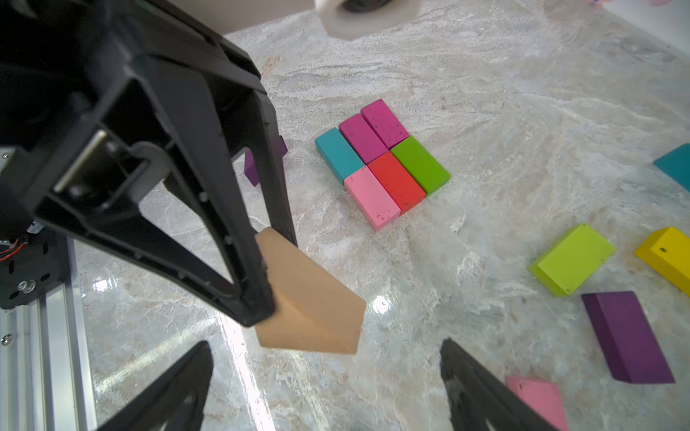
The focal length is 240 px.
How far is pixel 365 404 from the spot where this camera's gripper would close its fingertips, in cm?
14.5

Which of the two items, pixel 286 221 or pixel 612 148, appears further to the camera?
pixel 612 148

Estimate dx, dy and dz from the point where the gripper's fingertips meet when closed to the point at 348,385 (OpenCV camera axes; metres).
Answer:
(0.016, 0.084, 0.111)

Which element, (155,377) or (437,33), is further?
(437,33)

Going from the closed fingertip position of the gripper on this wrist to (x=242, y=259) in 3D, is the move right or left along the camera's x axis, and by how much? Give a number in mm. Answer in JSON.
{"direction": "left", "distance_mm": 30}

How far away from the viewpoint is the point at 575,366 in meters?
0.19

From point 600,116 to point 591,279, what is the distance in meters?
0.17

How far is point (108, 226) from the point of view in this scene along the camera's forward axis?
0.08 metres

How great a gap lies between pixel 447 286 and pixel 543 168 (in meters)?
0.16

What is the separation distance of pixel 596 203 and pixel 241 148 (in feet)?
1.06

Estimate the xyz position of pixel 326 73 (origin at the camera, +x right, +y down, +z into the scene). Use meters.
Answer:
(-0.004, -0.182, 0.332)

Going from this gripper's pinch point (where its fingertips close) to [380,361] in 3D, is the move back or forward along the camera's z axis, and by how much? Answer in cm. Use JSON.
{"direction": "forward", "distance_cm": 11.4}

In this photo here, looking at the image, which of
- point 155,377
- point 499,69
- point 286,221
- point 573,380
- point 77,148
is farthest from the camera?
point 499,69

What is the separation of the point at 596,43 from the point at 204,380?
495mm

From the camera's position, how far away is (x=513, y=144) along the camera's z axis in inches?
10.40

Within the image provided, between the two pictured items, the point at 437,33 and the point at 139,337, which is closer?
the point at 139,337

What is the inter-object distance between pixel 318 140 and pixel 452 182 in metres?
0.15

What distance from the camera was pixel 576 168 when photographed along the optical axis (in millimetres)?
247

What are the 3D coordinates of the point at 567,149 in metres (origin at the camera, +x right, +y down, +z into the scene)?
(0.252, -0.065, 0.255)

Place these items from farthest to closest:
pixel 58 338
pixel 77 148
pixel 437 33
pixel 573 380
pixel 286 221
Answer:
pixel 437 33
pixel 58 338
pixel 573 380
pixel 286 221
pixel 77 148

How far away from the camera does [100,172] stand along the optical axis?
0.07 m

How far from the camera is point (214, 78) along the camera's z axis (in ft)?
0.27

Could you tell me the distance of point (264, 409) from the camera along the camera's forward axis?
20.7cm

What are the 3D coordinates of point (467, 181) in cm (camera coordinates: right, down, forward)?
(14.6, -3.4, 25.6)

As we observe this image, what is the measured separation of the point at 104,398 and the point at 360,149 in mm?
336

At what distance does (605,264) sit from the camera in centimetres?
21.4

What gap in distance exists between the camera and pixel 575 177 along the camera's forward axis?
244 mm
